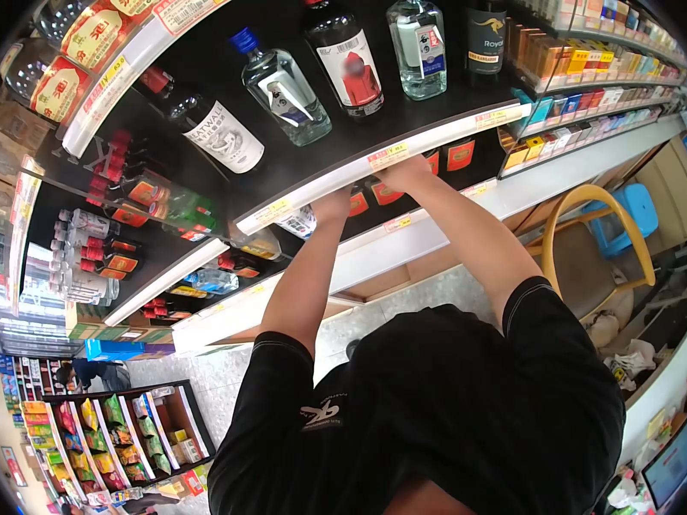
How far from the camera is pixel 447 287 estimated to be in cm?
132.0

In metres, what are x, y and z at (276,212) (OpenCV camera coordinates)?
(-0.109, -0.073, 0.417)

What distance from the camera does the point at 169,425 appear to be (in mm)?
1400

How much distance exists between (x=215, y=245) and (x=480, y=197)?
622 mm

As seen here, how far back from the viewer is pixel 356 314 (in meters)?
1.440

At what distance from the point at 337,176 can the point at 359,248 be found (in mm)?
313

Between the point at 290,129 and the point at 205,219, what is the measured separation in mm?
209

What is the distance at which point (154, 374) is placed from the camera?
1.784 metres

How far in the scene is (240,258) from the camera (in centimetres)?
67.0

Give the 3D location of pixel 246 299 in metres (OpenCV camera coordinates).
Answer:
(-0.279, 0.118, 0.718)

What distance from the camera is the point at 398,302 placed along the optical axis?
138.2 cm

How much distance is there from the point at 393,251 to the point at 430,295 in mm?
805

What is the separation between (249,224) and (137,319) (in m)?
0.618

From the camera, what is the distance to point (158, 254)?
53.0cm

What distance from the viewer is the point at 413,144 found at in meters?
0.367

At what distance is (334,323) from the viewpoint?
1.466 m

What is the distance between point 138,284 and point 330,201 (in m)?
0.488

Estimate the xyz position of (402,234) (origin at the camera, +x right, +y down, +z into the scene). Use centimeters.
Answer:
(15.0, -5.9, 65.6)
